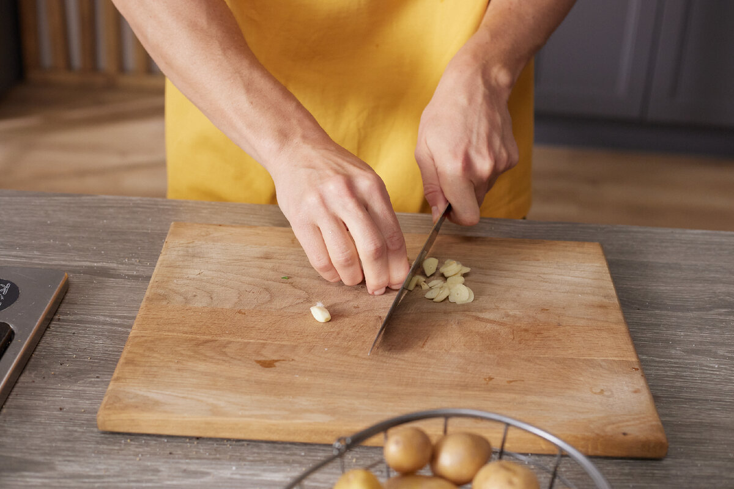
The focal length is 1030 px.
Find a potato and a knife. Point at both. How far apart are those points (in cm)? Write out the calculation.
Potato: pixel (407, 449), depth ≈ 68.9 cm
Knife: pixel (412, 272), depth ≈ 100.2 cm
Difference in the image plane ≈ 11.1 cm
Depth difference = 100.2 - 68.9 = 31.3 cm
Distance = √(difference in the image plane² + depth difference²) = √(11.1² + 31.3²) = 33.2 cm
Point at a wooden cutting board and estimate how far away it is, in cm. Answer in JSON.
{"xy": [427, 355], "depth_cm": 91.1}
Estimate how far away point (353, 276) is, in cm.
99.0
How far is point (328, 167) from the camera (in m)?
0.997
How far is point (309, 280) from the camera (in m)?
1.013
